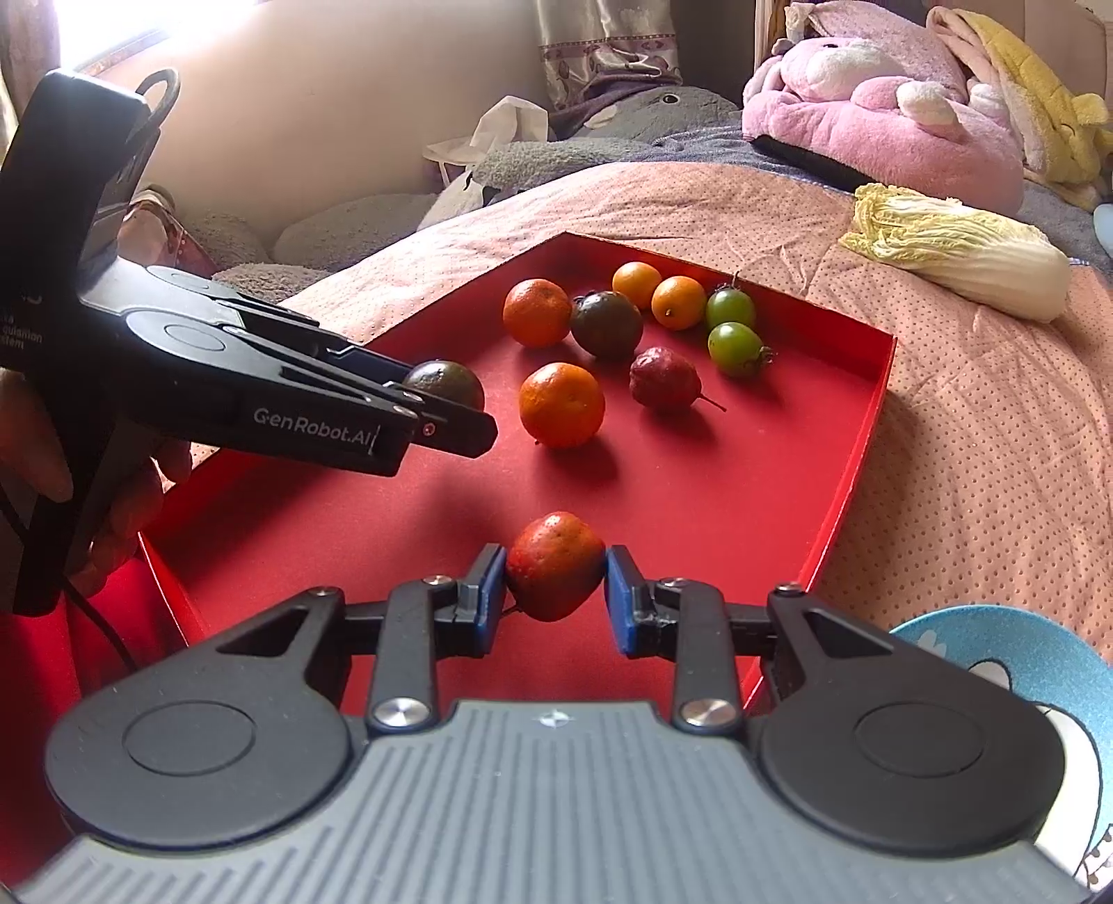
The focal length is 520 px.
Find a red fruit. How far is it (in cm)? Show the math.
Location: (554, 563)
Endpoints: (516, 603), (590, 529)
Size in pixels = sqrt((590 - 516)**2 + (603 - 529)**2) = 105 px
True size ~ 2.8 cm
Depth = focal length * true size / size in pixels = 520 * 2.8 / 105 = 13.9 cm
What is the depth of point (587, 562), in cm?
13.4
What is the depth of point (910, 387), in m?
0.25
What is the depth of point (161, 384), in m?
0.09
